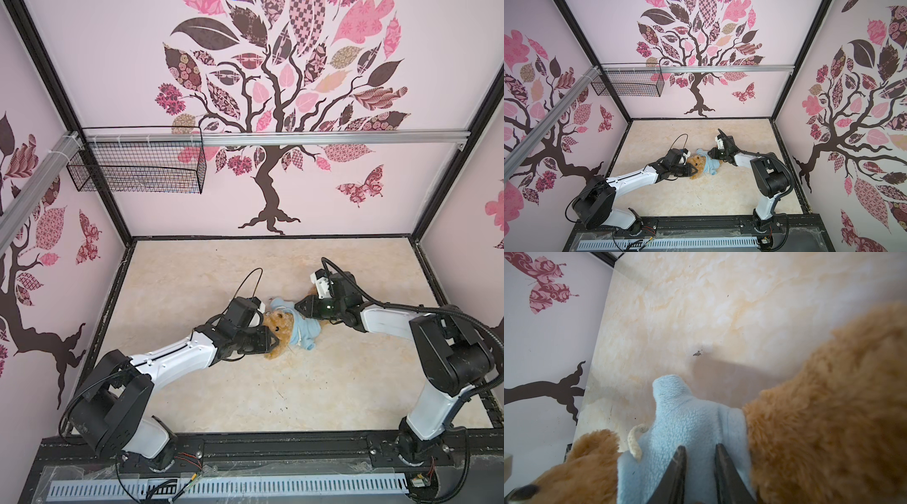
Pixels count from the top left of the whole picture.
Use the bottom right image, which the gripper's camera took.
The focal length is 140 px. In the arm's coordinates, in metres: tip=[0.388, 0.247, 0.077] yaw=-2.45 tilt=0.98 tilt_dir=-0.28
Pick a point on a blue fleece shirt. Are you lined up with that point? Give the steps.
Blue fleece shirt: at (689, 422)
Going straight down, the gripper lands at: (698, 451)
Offset right in the picture ≈ -0.002 m
Offset up in the picture ≈ 0.018 m
Picture right, in the arm's axes = (cos(yaw), sin(yaw)) = (cos(-2.45), sin(-2.45)) = (-0.770, -0.638)
Picture up, in the arm's axes = (-sin(yaw), cos(yaw)) = (0.638, -0.770)
Move = offset right × picture right + offset up × picture up = -0.002 × (-0.770, -0.638) + 0.018 × (0.638, -0.770) = (0.013, -0.013) m
Target = tip + move = (0.388, 0.247) + (0.013, -0.013) = (0.401, 0.234) m
Distance to move = √(0.013² + (-0.013)²) = 0.018 m
Lined up (within 0.02 m)? 0.018 < 0.02, so yes
